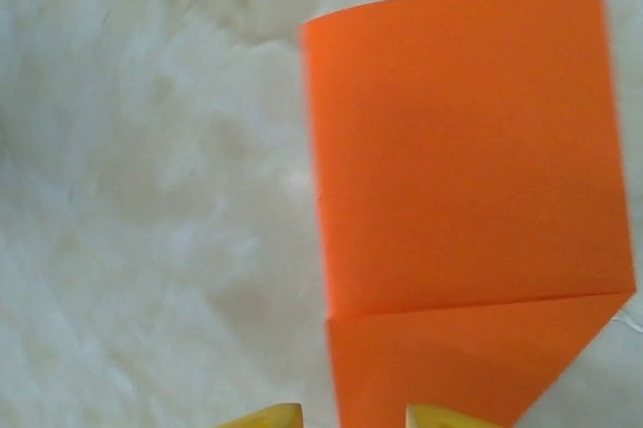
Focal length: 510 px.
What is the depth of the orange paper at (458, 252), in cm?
16.4
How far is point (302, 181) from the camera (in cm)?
19.2
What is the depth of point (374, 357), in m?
0.175
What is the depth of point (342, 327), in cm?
18.0
